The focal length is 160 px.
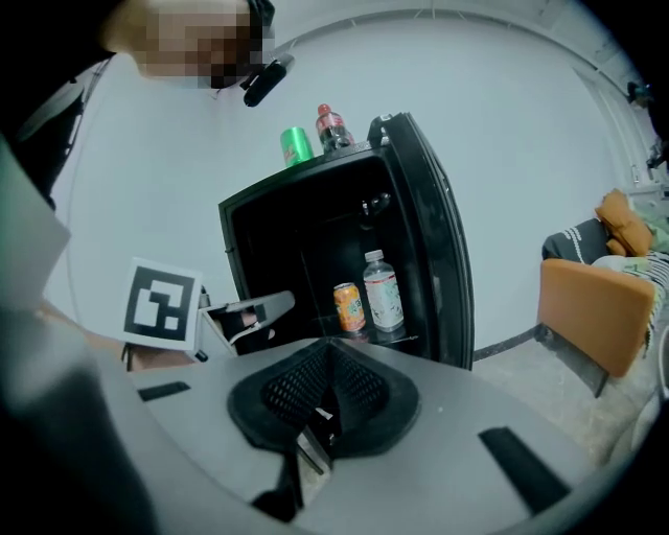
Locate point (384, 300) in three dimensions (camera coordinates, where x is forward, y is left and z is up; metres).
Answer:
(0.317, -0.107, -0.077)

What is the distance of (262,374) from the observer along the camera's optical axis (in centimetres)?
6.1

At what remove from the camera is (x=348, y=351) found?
8.7 centimetres

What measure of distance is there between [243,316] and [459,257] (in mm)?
260

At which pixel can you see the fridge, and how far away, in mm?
(281,241), 460 mm

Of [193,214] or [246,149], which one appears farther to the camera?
[246,149]

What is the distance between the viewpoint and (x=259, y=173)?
87.0cm

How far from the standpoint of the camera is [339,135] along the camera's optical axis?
25.3 cm

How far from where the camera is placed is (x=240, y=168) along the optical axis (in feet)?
2.92

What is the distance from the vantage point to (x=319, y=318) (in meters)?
0.56

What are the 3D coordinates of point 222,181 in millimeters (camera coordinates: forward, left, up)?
(920, 795, 592)

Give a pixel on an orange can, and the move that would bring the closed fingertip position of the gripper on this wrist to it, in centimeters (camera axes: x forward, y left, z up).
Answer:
[350,308], offset (25.3, -4.8, -5.2)

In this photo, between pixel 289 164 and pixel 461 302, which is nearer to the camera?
pixel 461 302

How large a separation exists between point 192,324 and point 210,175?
1.24 metres

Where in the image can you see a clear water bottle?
(384, 295)

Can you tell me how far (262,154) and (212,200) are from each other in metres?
0.45

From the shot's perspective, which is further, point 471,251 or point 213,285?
point 213,285

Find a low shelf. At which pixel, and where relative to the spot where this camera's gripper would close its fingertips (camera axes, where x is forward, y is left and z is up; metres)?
(402, 338), offset (0.181, -0.148, -0.097)

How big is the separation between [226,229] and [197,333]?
0.842 ft

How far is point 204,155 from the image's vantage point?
2.607 ft

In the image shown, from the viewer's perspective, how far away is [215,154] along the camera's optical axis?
890 millimetres
